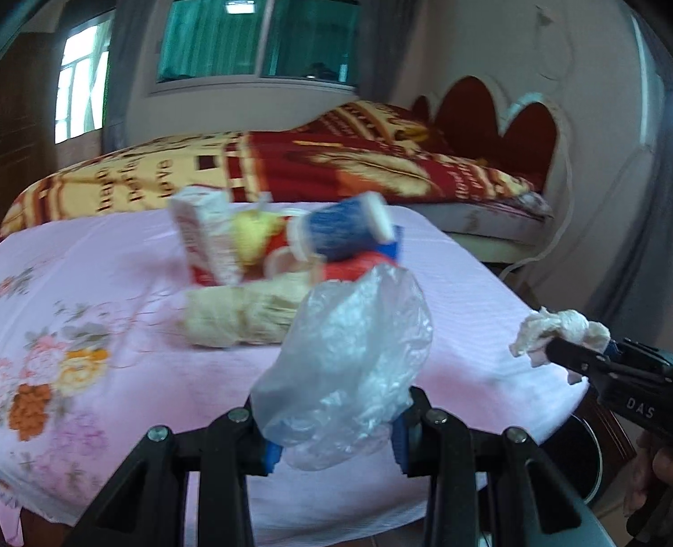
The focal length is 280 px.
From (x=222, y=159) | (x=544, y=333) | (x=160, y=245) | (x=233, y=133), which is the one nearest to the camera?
(x=544, y=333)

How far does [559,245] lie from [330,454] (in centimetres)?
120.1

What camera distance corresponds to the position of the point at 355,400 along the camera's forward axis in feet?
0.245

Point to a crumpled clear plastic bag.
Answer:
(348, 365)

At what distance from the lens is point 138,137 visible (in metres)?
1.449

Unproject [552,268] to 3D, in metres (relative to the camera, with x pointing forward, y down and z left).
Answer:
(0.880, -0.042, -0.895)

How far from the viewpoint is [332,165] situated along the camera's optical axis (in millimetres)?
601

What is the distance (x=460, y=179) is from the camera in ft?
2.300

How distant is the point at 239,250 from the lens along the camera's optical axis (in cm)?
27.1

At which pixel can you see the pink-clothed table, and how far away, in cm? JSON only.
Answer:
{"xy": [120, 383], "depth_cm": 15.2}

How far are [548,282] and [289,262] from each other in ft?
3.722

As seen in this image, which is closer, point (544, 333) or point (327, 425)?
point (327, 425)

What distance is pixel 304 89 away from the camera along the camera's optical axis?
1.678 m

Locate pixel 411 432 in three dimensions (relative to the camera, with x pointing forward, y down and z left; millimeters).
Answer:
(71, 48, -23)

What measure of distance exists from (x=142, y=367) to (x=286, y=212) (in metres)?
0.226

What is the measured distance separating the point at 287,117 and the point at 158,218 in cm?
165.6

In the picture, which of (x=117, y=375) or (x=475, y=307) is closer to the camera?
(x=117, y=375)

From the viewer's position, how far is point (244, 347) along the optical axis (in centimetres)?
21.3

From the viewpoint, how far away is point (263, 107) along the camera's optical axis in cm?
166.5
